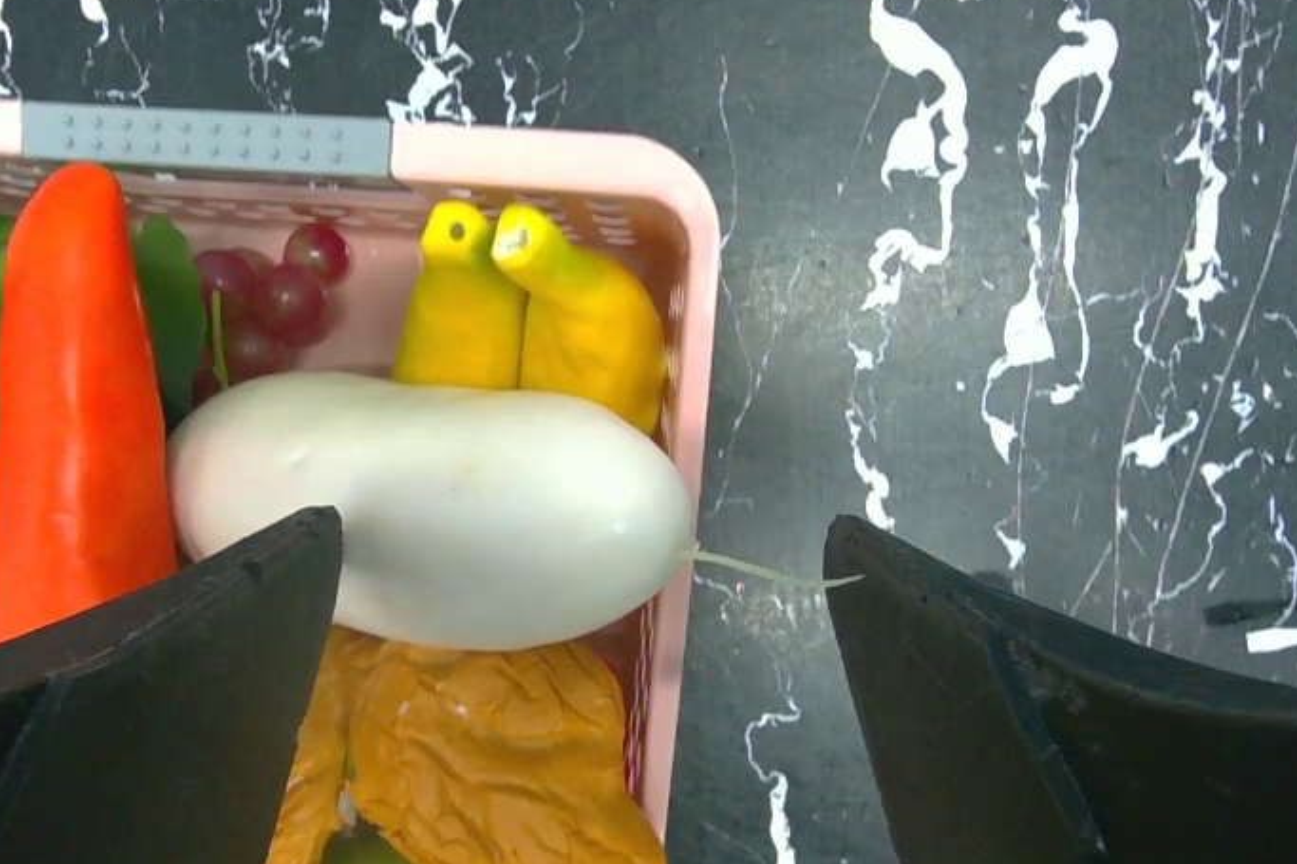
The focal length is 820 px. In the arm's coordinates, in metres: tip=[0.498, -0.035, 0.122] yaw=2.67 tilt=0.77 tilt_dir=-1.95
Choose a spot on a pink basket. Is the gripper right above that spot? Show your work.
Pink basket: pixel (563, 152)
Where the gripper would land: (579, 532)
Error right in the image: about -0.005 m
Error up in the image: about 0.071 m
Image right, in the arm's axes = (cos(yaw), sin(yaw)) = (cos(2.67), sin(2.67)) = (-0.891, 0.454)
Image up, in the arm's axes = (-sin(yaw), cos(yaw)) = (-0.454, -0.891)
Move = error right * image right + error up * image up = -0.005 * (-0.891, 0.454) + 0.071 * (-0.454, -0.891) = (-0.028, -0.066) m
New position = tip + move = (0.498, -0.035) + (-0.028, -0.066) = (0.470, -0.101) m
Distance to move = sqrt((-0.028)^2 + (-0.066)^2) = 0.072 m
Lined up (within 0.02 m)? 0.072 >= 0.02, so no
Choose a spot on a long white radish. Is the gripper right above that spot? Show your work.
Long white radish: pixel (451, 513)
Where the gripper would land: (579, 532)
Error right in the image: about -0.022 m
Error up in the image: about 0.004 m
Image right, in the arm's axes = (cos(yaw), sin(yaw)) = (cos(2.67), sin(2.67)) = (-0.891, 0.454)
Image up, in the arm's axes = (-sin(yaw), cos(yaw)) = (-0.454, -0.891)
Move = error right * image right + error up * image up = -0.022 * (-0.891, 0.454) + 0.004 * (-0.454, -0.891) = (0.018, -0.014) m
New position = tip + move = (0.498, -0.035) + (0.018, -0.014) = (0.516, -0.049) m
Distance to move = sqrt(0.018^2 + (-0.014)^2) = 0.023 m
Lined up (within 0.02 m)? 0.023 >= 0.02, so no
